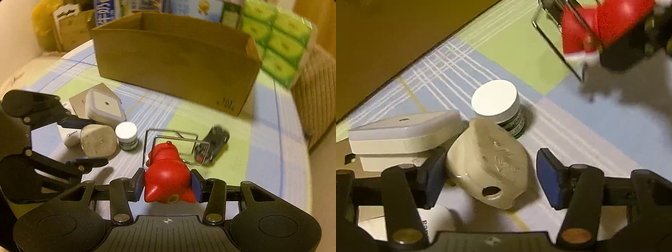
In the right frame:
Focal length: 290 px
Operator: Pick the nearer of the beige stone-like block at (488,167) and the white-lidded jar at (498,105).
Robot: The beige stone-like block
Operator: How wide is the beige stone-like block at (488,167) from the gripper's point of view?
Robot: 4.7 cm
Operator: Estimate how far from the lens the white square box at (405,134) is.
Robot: 14.8 cm
